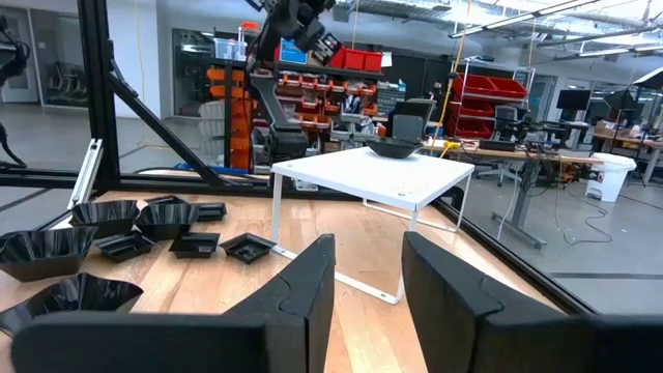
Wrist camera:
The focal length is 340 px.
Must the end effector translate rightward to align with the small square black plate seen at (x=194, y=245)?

no

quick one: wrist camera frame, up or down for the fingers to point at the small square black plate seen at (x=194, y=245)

down

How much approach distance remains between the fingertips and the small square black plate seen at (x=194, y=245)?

326 millimeters

